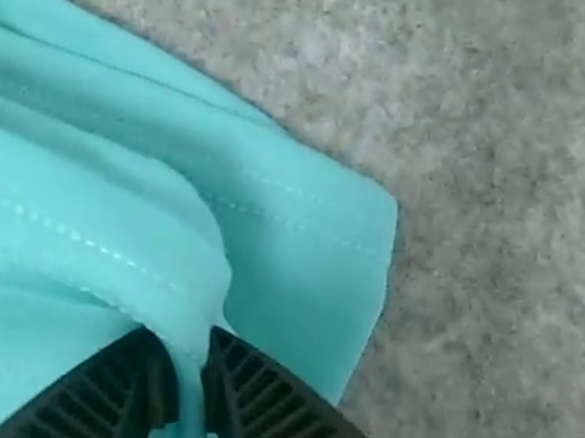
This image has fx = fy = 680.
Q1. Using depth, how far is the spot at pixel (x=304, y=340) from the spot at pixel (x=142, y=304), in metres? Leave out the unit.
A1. 0.036

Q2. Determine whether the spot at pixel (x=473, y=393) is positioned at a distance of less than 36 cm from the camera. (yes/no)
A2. yes

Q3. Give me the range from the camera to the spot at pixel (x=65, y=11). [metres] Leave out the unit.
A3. 0.128

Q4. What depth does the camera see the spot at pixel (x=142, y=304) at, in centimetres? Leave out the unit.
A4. 12.3

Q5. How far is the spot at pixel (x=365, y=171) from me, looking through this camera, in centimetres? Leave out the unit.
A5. 15.4

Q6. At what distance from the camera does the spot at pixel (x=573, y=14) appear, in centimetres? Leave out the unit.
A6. 16.9

